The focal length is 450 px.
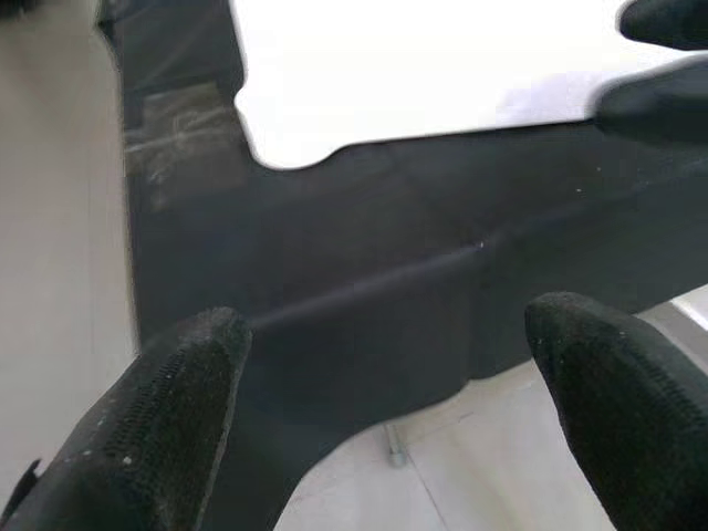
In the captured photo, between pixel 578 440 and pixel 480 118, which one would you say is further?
pixel 480 118

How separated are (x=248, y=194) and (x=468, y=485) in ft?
2.66

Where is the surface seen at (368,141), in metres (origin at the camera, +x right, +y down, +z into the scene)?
(0.007, -0.086, 0.315)

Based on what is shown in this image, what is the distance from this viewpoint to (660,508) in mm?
63

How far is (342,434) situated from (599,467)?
0.25m

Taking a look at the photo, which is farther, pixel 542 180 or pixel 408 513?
pixel 408 513

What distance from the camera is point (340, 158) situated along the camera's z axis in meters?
0.32

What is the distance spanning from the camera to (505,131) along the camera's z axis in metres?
0.32

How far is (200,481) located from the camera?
2.82 inches

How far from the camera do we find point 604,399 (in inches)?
2.91

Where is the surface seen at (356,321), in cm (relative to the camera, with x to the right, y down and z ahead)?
(-0.1, 3.3, 25.9)

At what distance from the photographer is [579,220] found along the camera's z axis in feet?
0.90

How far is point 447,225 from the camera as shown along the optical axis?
0.896ft

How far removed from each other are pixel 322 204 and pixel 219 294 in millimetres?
87

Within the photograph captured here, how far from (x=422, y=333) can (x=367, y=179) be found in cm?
10.7

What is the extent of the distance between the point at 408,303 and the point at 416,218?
0.05m

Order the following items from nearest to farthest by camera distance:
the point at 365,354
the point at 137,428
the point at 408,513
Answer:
the point at 137,428 < the point at 365,354 < the point at 408,513

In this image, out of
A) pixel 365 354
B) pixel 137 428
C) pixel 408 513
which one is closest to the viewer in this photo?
pixel 137 428

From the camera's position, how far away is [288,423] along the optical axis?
0.28 meters

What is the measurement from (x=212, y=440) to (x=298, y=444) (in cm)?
23.1

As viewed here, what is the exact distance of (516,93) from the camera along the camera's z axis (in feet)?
1.01

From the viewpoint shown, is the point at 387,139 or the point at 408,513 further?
the point at 408,513

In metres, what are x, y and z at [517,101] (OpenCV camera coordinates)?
(0.108, -0.112, 0.308)
